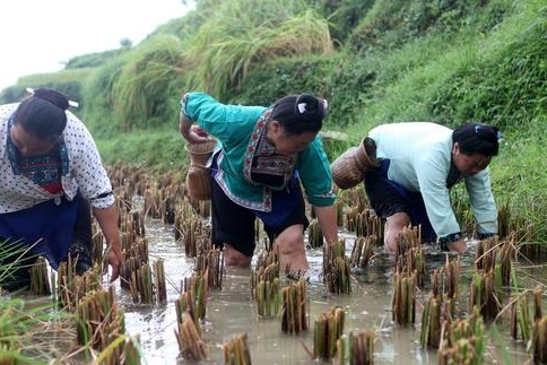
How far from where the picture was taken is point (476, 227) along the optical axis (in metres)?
5.37

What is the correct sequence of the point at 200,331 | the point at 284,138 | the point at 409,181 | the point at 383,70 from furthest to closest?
the point at 383,70 → the point at 409,181 → the point at 284,138 → the point at 200,331

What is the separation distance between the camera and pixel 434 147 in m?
4.66

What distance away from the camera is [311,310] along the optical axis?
3.83 m

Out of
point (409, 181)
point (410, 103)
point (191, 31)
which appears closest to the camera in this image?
point (409, 181)

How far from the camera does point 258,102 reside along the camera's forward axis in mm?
11254

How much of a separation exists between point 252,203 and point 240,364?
2139 mm

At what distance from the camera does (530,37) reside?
275 inches

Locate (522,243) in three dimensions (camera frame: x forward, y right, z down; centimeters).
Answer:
(464, 157, 38)

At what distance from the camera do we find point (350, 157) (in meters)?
5.37

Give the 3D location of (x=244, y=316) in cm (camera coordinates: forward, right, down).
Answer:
(370, -15, 68)

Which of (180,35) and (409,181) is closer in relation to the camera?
(409,181)

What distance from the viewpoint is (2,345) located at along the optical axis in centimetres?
273

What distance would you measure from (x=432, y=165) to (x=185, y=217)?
239 centimetres

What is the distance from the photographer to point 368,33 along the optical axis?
450 inches

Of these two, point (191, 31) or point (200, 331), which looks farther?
point (191, 31)

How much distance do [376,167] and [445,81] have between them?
2.73 meters

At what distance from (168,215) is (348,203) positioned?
177 cm

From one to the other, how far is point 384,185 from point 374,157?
226mm

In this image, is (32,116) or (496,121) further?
(496,121)

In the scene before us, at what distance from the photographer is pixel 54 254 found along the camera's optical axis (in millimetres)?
4355

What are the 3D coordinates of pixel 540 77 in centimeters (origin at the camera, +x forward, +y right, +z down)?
(673, 246, -97)

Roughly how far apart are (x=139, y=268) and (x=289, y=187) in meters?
1.17
